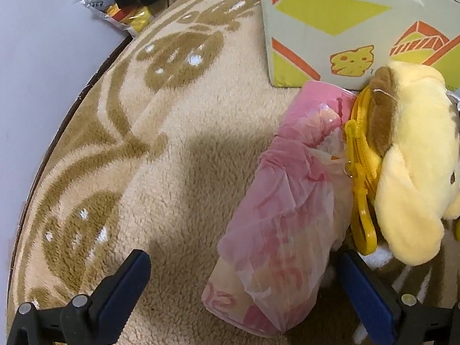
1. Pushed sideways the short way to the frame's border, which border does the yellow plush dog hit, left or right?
Right
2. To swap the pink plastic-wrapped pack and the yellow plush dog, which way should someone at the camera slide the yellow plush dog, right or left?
Left
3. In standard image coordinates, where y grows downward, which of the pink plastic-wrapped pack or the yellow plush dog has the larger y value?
The pink plastic-wrapped pack
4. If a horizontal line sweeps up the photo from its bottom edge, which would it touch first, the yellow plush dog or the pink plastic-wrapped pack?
The pink plastic-wrapped pack
